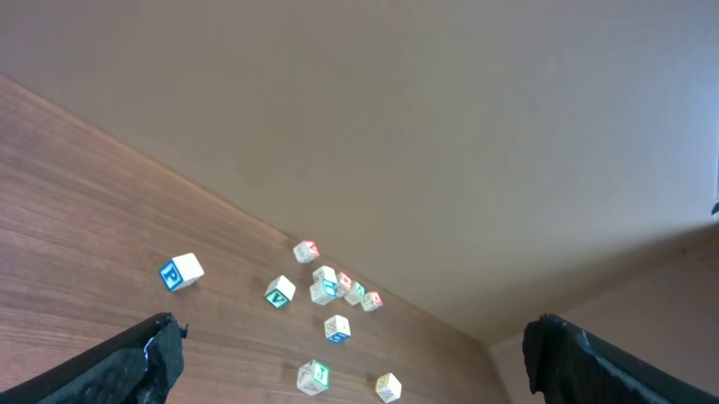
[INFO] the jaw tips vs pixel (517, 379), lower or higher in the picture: Higher.
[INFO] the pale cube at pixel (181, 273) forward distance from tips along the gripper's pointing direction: 0.26 metres.
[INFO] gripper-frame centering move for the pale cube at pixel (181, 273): 0.20 metres to the left / 0.18 metres down.
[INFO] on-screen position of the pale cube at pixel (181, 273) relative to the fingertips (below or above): Above.
